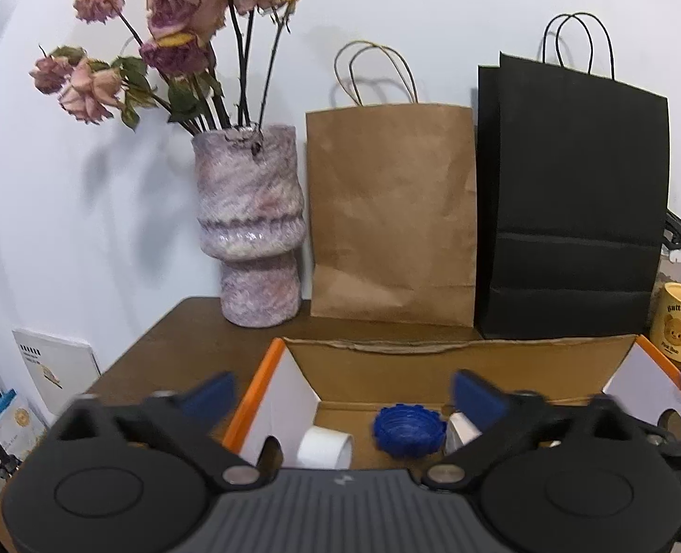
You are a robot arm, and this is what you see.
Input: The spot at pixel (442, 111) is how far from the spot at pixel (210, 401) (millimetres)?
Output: 375mm
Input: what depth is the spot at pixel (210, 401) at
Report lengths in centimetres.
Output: 11.3cm
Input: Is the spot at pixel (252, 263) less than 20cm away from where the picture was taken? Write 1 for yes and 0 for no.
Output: 0
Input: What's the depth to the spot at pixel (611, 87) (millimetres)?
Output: 264mm
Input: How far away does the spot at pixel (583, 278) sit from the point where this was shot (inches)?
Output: 13.4in
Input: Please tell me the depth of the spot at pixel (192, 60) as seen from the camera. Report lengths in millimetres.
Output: 254mm
